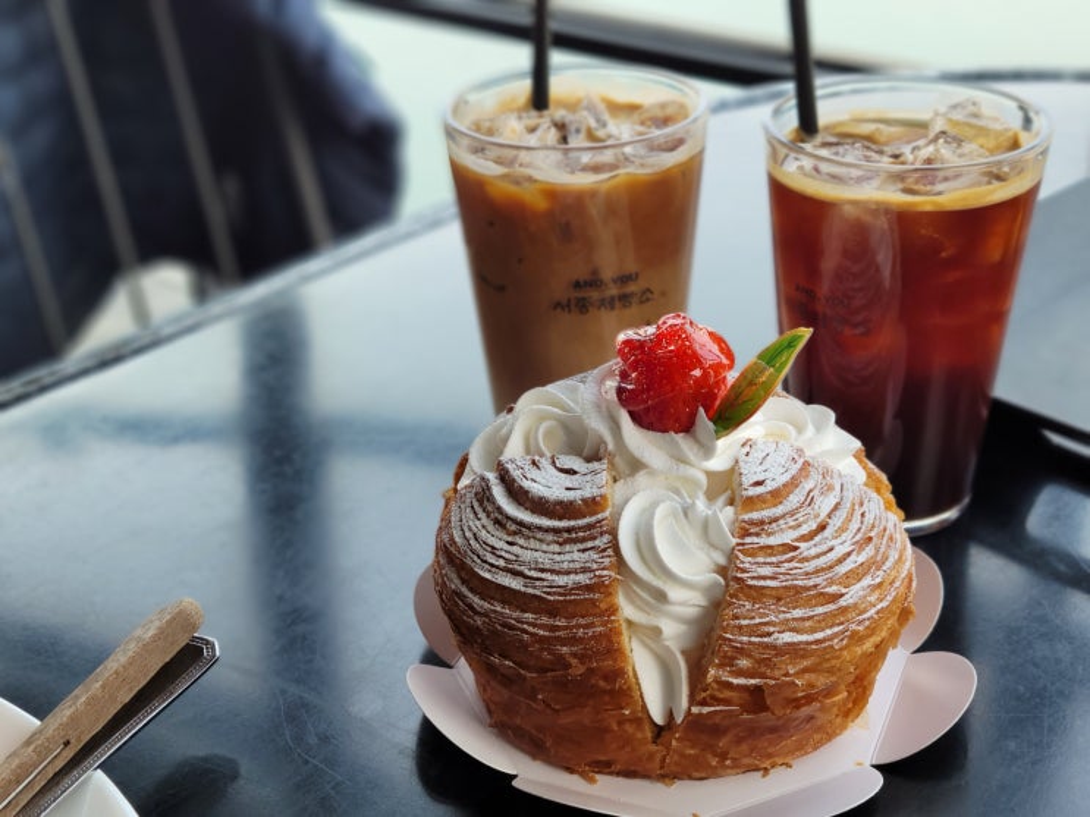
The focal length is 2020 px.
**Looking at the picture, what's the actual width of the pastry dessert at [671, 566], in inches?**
Around 4.5 in, I'd say.

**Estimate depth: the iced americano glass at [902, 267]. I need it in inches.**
Its depth is about 22.2 in.

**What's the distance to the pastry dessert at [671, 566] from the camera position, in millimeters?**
489 mm or so.

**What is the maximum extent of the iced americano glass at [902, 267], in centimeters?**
12.9 cm end to end.

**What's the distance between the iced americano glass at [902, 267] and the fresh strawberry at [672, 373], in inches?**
I'd say 3.6 in.

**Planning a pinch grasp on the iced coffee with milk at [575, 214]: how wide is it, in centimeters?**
Roughly 7.6 cm.

